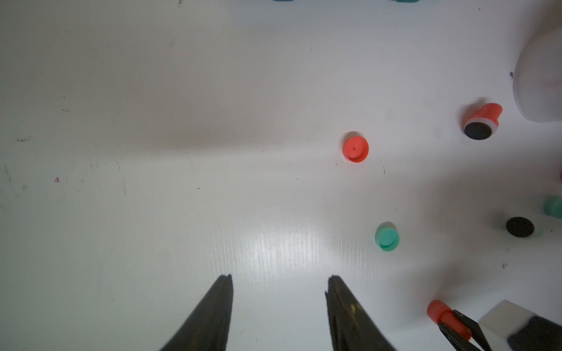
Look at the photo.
the small red cap seen at (x=356, y=146) L-R distance from jaws = Right 82 millimetres
